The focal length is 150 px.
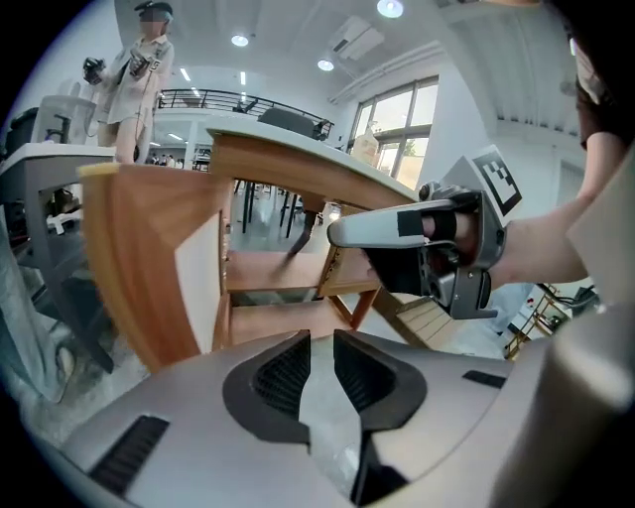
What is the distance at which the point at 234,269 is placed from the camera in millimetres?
421

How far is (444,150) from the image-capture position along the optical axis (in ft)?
6.474

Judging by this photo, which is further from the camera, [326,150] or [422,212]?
[326,150]

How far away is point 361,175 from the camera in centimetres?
32.8

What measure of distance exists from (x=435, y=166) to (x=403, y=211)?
3.435 metres

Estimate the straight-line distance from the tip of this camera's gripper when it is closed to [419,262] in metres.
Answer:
0.110

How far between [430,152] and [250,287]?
371.4cm

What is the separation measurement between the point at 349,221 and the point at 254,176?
0.732 feet

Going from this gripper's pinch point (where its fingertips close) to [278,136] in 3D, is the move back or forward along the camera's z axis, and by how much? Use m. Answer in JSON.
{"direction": "forward", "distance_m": 0.101}

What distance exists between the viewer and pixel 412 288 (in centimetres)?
15.1

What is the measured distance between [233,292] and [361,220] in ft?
1.218

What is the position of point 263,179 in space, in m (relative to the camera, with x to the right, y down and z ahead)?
(-0.104, -0.140, 0.250)

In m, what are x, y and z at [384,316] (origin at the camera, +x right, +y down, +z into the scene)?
(0.478, 0.457, 1.017)

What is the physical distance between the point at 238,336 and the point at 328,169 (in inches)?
25.46

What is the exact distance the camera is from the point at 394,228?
10.7 centimetres

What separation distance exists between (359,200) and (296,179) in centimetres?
17.3

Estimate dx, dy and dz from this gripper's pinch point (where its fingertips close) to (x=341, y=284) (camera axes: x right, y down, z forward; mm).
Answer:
(65, 46, 382)

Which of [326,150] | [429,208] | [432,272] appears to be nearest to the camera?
[429,208]

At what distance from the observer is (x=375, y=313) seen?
104.6 cm

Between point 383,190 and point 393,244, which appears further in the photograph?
point 383,190

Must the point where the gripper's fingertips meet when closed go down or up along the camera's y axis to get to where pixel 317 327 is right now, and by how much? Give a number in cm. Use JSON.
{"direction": "down", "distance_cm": 29.2}

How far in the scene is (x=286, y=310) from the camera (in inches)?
27.97

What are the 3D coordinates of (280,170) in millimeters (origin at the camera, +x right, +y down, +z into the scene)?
(-75, -159, 255)

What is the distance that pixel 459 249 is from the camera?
10.7 cm

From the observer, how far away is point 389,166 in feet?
11.481

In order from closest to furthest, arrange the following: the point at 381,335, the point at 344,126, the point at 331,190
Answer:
the point at 331,190
the point at 381,335
the point at 344,126

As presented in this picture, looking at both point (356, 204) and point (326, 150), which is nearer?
point (326, 150)
